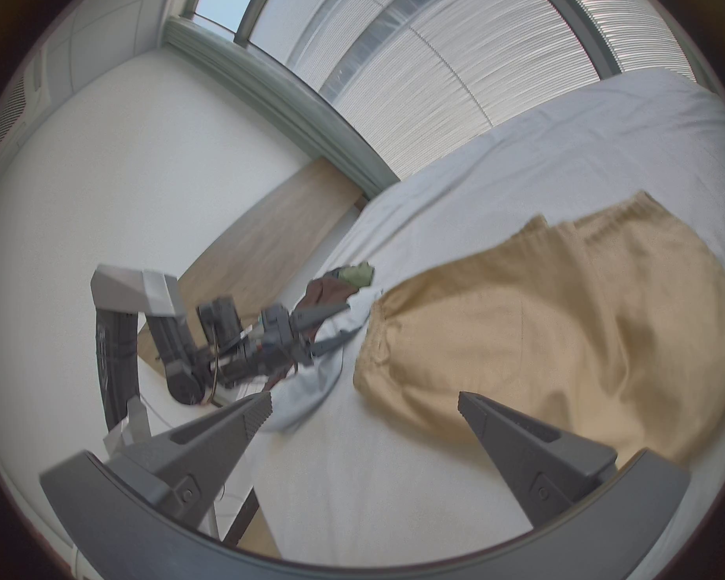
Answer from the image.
What depth would a depth sensor at the camera report for pixel (342, 377)? around 34.6cm
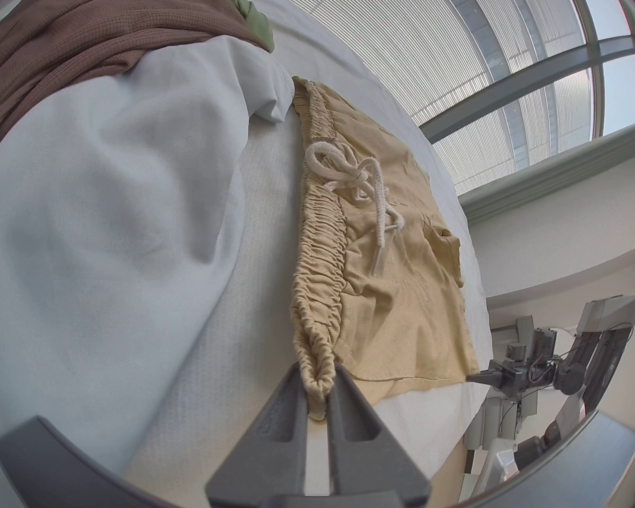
What depth would a depth sensor at the camera report for pixel (182, 291)? around 7.6cm
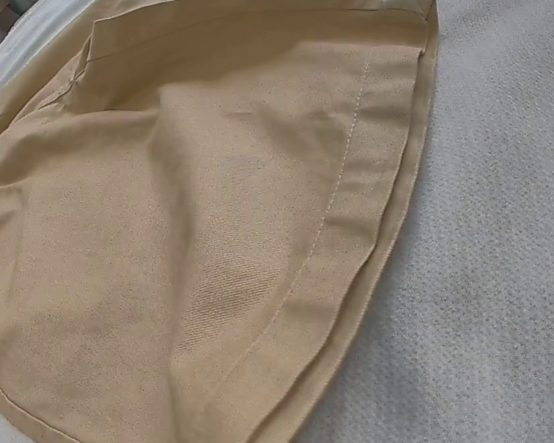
What depth would a depth sensor at the camera report for pixel (15, 132)? around 23.2cm
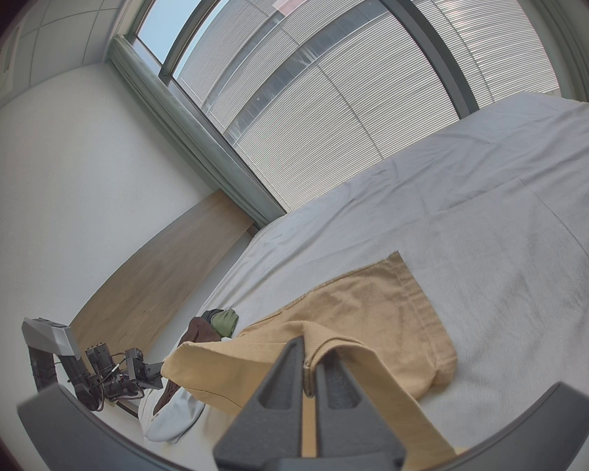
What depth would a depth sensor at the camera report for pixel (232, 196)? around 135.3cm
